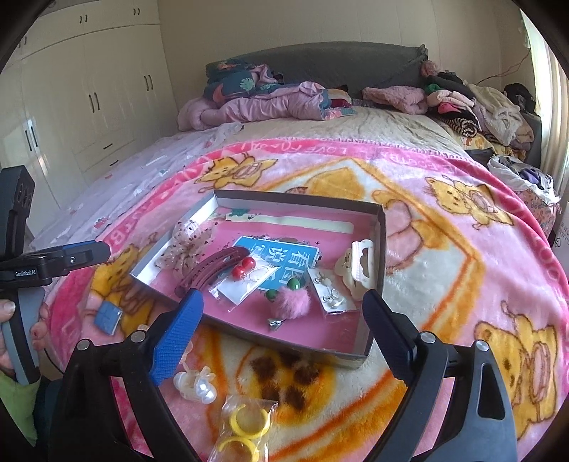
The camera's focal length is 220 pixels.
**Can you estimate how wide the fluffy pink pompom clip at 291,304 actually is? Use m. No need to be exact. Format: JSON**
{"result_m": 0.04}

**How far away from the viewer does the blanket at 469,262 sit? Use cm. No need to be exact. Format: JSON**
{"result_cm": 22}

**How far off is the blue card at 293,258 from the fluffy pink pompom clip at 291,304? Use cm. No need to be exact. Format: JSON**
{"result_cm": 9}

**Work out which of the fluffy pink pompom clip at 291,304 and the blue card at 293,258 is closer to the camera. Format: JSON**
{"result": "fluffy pink pompom clip"}

